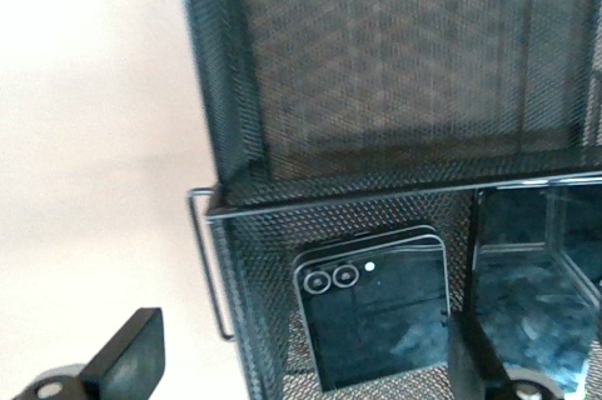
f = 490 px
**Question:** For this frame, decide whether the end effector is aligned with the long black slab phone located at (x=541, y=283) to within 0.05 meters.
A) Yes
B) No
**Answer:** B

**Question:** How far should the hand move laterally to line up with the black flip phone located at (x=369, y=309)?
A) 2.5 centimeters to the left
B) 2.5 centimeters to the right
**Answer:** B

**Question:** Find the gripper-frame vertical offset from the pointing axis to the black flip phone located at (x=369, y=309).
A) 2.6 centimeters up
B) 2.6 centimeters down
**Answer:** B

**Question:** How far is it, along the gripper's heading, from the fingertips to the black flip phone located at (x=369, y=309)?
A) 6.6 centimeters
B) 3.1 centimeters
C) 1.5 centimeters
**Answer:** A

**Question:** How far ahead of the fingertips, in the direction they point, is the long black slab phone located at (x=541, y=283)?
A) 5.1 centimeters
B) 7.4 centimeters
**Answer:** B

